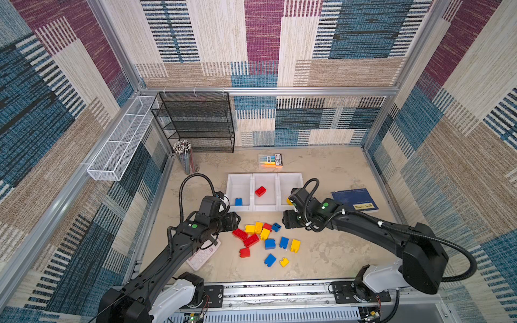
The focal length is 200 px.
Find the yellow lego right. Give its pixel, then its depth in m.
(295, 244), 0.843 m
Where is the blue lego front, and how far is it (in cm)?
(269, 260), 82.3 cm
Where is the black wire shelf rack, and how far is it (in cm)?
(203, 120), 111.2 cm
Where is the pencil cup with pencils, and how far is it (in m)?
(183, 150), 0.977 m
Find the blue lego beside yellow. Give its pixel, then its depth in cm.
(284, 241), 87.2 cm
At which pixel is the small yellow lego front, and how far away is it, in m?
(285, 262), 0.814 m
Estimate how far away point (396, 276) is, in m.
0.519
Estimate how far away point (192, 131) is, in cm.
116.5
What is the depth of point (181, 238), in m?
0.549
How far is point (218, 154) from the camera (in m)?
1.206
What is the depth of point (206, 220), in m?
0.630
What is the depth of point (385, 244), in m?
0.483
